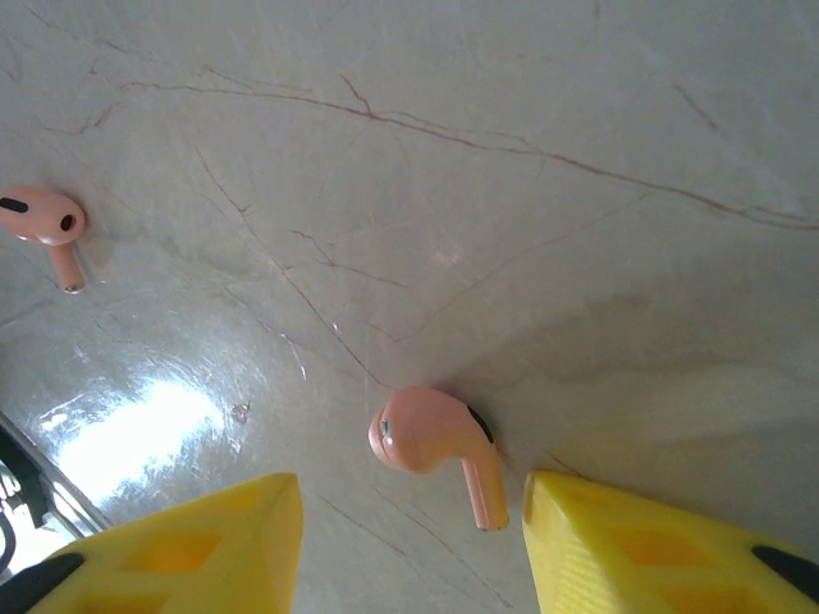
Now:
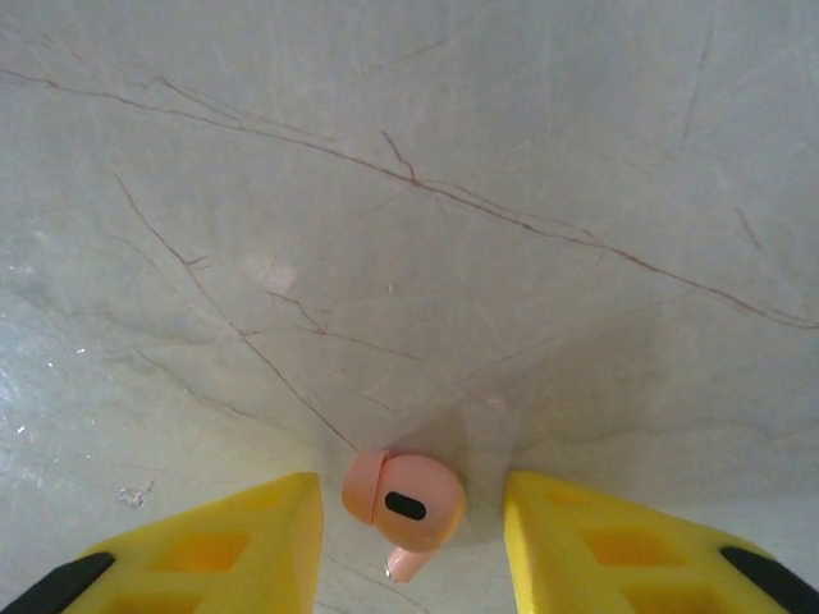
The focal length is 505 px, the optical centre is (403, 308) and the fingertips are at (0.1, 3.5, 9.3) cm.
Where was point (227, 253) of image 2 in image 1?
[262, 200]
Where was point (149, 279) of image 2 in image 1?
[223, 226]
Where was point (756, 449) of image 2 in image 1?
[782, 398]
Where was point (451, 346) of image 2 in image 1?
[428, 272]
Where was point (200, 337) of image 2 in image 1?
[258, 273]
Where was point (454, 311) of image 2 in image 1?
[425, 236]
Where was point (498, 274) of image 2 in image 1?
[453, 195]
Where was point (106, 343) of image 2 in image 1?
[208, 281]
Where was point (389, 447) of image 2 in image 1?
[399, 377]
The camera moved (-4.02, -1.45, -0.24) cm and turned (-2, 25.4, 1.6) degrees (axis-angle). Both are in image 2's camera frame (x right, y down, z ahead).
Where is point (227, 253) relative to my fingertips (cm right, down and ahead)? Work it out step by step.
Same point in image 1: (262, 200)
Lens distortion: small
Without the rotation = (262, 200) rotated by (2, -25.4, -1.6) degrees = (-44, 157)
Disparity in x = -44 - 227 = -271 px
Pixels from centre = -44 - 403 = -447 px
Depth = (focal length * move right - pixels from centre * move ahead) / disparity = (505 * (-4.02) - (-447) * (-0.24)) / (-271) = (-2030.1 - 107.28) / (-271) = -2137.38 / (-271) = 7.9 cm
Right of the camera = (x - centre x) * depth / focal length = (227 - 403) * 7.9 / 505 = -2.8 cm
Down from the camera = (y - centre y) * depth / focal length = (253 - 308) * 7.9 / 505 = -0.9 cm
Offset = (right, down, depth) - fingertips = (-2.8, -0.9, 7.9) - (0.1, 3.5, 9.3) = (-2.9, -4.4, -1.4) cm
If I closed now, would that point be between the fingertips? no
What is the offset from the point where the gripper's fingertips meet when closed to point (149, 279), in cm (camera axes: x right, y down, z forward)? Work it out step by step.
Same point in image 1: (223, 226)
Lens distortion: small
Without the rotation = (223, 226) rotated by (2, -25.4, -1.6) degrees = (-109, 187)
Disparity in x = -109 - 149 = -258 px
Pixels from centre = -109 - 403 = -512 px
Depth = (focal length * move right - pixels from centre * move ahead) / disparity = (505 * (-4.02) - (-512) * (-0.24)) / (-258) = (-2030.1 - 122.88) / (-258) = -2152.98 / (-258) = 8.3 cm
Right of the camera = (x - centre x) * depth / focal length = (149 - 403) * 8.3 / 505 = -4.2 cm
Down from the camera = (y - centre y) * depth / focal length = (279 - 308) * 8.3 / 505 = -0.5 cm
Offset = (right, down, depth) - fingertips = (-4.2, -0.5, 8.3) - (0.1, 3.5, 9.3) = (-4.3, -4.0, -1.0) cm
If I closed now, would that point be between the fingertips? no
